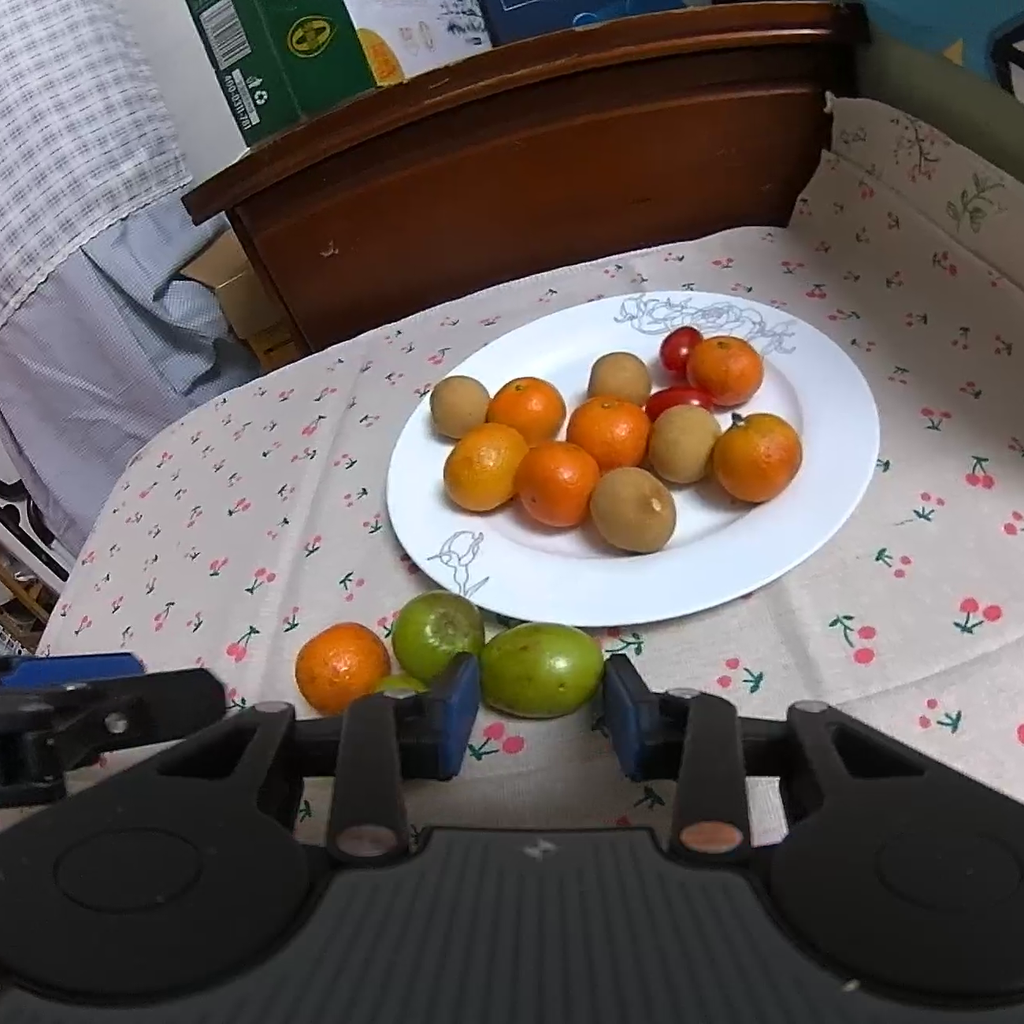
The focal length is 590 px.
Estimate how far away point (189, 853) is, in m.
0.05
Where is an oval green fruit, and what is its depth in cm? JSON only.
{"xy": [543, 670], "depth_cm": 14.2}
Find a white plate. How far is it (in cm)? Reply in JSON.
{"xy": [704, 588], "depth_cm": 17.0}
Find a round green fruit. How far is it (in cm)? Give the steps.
Location: (438, 635)
Edge pixels: (395, 657), (476, 608)
Span in pixels = √((476 − 395)² + (657 − 608)²) = 95 px
Real span ≈ 2.9 cm
Depth = focal length × real span / span in pixels = 590 × 2.9 / 95 = 18.0 cm
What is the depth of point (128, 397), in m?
0.52
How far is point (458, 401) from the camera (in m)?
0.24
